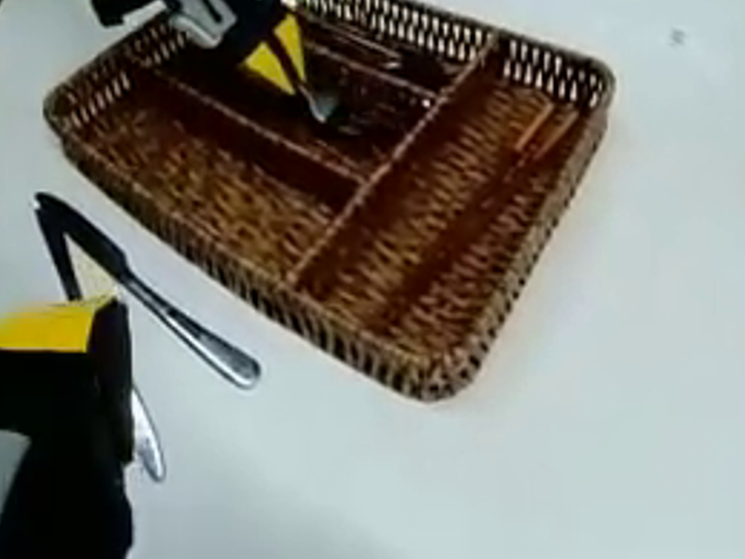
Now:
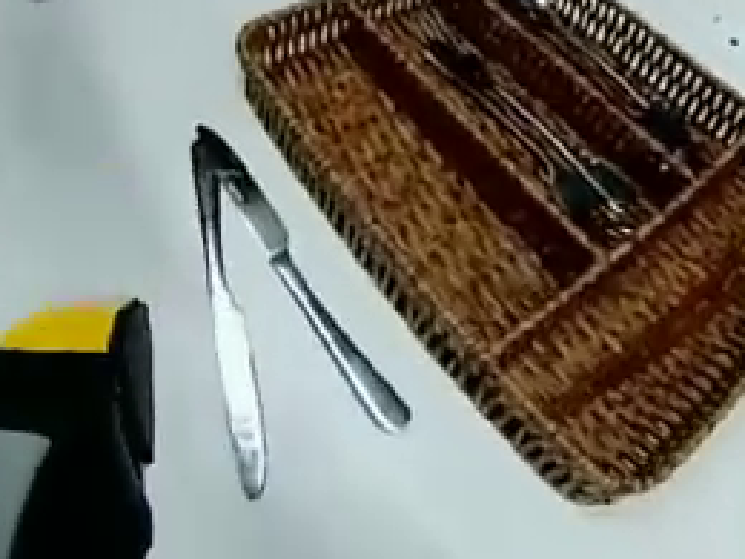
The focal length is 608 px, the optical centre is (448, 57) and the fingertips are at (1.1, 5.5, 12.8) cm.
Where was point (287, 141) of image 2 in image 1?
[106, 180]
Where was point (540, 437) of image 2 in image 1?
[368, 350]
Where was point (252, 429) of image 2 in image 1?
[142, 424]
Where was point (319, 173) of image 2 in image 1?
[132, 193]
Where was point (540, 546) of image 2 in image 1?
[393, 444]
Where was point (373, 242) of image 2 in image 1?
[187, 233]
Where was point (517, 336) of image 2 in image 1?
[306, 266]
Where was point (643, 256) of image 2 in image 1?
[419, 178]
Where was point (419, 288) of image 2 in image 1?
[233, 259]
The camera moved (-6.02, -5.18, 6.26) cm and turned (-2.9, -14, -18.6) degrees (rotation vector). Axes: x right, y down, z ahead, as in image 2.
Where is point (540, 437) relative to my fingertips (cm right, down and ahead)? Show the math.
Same point in image 1: (368, 350)
Lens distortion: too large to triangulate
Depth by eye ≈ 23.5 cm
Right of the camera ≈ 4.2 cm
Down from the camera ≈ 17.3 cm
From the fingertips = (right, down, depth) - fingertips = (4.2, 17.3, 23.5) - (1.1, 5.5, 12.8) = (3.1, 11.8, 10.7) cm
Would the fingertips close on that exact spot? no
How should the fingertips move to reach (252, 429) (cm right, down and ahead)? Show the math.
Same point in image 1: (142, 424)
Lens distortion: too large to triangulate
Depth by eye ≈ 24.6 cm
Right of the camera ≈ -9.6 cm
Down from the camera ≈ 18.3 cm
From the fingertips = (right, down, depth) - fingertips = (-9.6, 18.3, 24.6) - (1.1, 5.5, 12.8) = (-10.7, 12.8, 11.8) cm
Would the fingertips close on that exact spot? no
